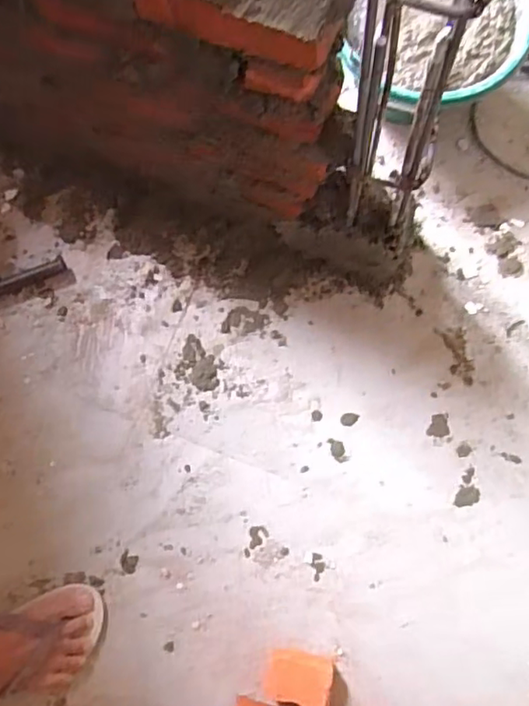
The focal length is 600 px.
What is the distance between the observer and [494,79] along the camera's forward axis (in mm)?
689

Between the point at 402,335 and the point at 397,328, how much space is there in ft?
0.037

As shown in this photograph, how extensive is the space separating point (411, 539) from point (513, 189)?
506mm

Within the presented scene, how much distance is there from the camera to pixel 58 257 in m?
0.857

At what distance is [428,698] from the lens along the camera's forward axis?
2.372ft

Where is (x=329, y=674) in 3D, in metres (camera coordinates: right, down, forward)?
(0.077, 0.372, 0.700)

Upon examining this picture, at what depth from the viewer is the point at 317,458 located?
0.790m

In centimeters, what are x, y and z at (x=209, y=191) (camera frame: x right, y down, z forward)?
(-7.0, -21.4, 78.7)

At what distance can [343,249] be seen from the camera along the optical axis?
76.3cm

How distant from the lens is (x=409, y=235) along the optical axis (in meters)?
0.720

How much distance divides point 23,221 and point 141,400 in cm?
31.3

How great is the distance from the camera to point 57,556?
2.627 feet

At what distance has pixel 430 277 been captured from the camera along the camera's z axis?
814 millimetres

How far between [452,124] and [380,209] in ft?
0.819

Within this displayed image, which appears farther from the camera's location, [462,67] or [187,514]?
[187,514]

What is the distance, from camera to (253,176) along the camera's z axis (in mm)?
696

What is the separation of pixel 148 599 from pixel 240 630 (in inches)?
4.84

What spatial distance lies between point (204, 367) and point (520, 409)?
42.8cm

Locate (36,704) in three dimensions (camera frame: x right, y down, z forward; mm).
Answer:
(-276, 428, 761)

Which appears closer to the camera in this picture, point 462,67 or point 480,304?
point 462,67
